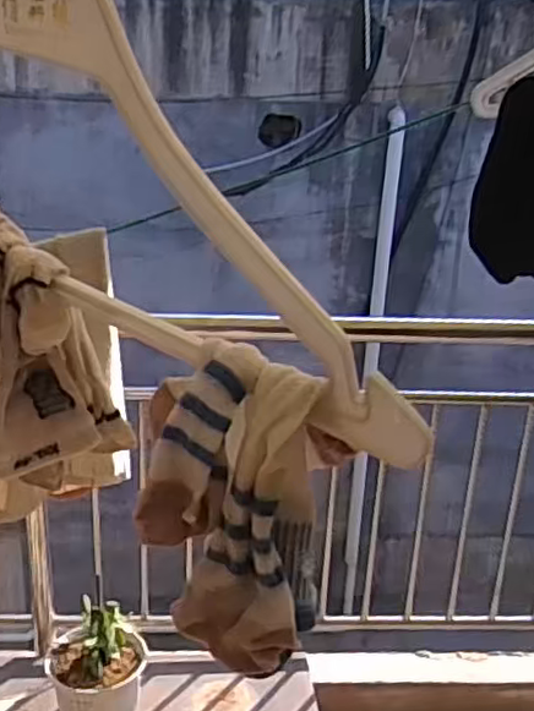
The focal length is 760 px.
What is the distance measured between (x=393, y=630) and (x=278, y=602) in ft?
6.556

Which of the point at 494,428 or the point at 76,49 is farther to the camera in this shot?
the point at 494,428

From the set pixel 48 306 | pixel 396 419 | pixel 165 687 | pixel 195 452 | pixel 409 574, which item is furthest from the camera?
pixel 409 574

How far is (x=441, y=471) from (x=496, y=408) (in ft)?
0.783

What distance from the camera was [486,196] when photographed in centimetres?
61.0

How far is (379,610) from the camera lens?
206.8 centimetres

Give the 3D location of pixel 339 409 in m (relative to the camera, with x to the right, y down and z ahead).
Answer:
(0.023, 0.018, 0.246)

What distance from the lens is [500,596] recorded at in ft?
6.882

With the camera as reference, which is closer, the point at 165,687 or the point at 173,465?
the point at 173,465

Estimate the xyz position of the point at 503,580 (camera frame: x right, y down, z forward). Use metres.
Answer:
(0.644, 0.615, 2.078)

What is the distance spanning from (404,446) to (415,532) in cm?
186.7

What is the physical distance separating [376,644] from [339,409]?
6.829ft

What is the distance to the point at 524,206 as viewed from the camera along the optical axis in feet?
1.967

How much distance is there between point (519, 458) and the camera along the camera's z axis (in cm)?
194.1

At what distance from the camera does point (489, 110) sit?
2.014ft

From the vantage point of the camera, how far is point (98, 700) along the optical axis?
5.701ft

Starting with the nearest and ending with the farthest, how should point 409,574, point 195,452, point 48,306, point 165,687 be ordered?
point 195,452 < point 48,306 < point 165,687 < point 409,574

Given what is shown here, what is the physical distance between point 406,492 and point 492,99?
1507 mm

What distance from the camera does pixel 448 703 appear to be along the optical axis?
2183mm

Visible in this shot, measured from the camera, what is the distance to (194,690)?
6.138 feet

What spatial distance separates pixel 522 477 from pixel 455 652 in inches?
23.65

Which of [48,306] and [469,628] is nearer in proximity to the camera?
[48,306]

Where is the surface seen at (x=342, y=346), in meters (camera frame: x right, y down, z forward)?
(0.024, -0.002, 0.242)
